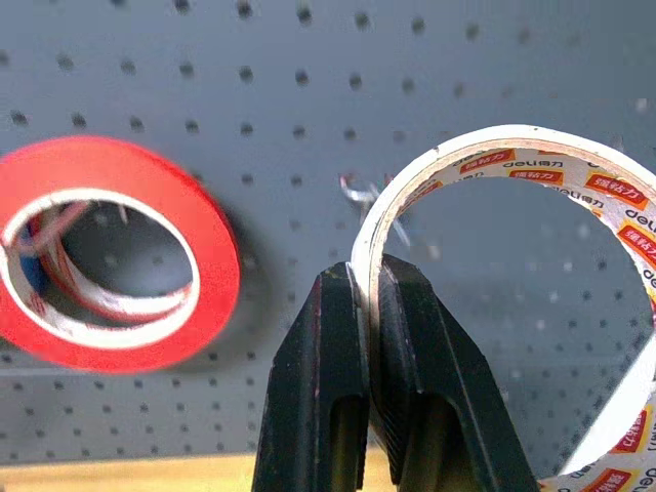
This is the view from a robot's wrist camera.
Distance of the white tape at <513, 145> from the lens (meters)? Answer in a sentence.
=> Relative to the camera, the white tape at <513, 145> sits at a depth of 0.092 m.
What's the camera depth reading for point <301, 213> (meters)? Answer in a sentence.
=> Point <301, 213> appears at a camera distance of 0.218 m.
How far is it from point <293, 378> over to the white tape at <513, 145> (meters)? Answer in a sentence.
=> distance from point <293, 378> to the white tape at <513, 145> is roughly 0.070 m
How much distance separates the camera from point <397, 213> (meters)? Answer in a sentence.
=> From the viewpoint of this photo, point <397, 213> is 0.088 m away.
